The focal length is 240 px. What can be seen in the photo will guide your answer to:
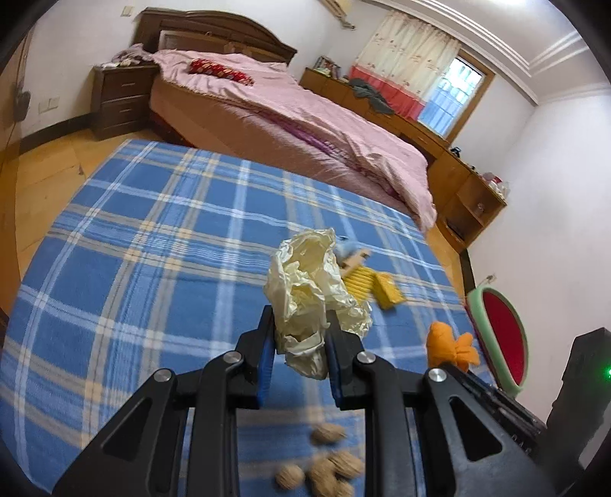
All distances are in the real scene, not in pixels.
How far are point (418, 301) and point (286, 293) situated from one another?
0.25 metres

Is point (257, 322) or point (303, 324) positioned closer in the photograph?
point (303, 324)

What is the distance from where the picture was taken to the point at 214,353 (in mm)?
142

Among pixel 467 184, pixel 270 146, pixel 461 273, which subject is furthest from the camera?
pixel 467 184

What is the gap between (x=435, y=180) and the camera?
257.9cm

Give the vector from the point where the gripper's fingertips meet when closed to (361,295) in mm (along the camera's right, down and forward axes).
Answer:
(58, 7, 92)

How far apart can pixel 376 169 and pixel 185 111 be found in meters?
1.08

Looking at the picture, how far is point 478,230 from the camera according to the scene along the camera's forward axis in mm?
2015

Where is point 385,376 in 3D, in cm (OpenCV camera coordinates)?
(2.7, 4.1, 6.6)

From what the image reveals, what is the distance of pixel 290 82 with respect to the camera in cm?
197.8

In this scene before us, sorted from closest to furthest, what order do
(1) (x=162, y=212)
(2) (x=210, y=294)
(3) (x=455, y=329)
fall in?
1. (2) (x=210, y=294)
2. (1) (x=162, y=212)
3. (3) (x=455, y=329)

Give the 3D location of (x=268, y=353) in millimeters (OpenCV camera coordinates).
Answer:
(-14, 41, 89)

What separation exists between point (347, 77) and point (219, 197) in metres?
3.67

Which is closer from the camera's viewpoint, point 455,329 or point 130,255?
point 130,255

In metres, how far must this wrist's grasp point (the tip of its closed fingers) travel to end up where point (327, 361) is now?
0.04

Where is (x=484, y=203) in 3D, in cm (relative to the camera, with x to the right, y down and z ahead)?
(206.6, -55.1, 203.1)

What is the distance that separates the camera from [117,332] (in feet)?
0.38

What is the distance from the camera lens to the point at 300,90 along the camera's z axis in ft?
6.12

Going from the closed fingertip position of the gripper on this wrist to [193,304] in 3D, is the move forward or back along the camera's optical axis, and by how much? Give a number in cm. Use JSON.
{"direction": "forward", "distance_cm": 2.8}

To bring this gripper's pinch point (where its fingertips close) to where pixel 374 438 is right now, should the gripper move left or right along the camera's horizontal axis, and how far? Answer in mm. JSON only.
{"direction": "right", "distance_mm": 18}

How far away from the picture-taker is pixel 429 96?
2.40m

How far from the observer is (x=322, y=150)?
87.5 centimetres

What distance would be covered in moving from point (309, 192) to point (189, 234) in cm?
20.2

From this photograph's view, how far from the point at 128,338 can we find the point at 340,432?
0.16 metres

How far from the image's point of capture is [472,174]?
2072 mm

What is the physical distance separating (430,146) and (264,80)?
2.19 meters
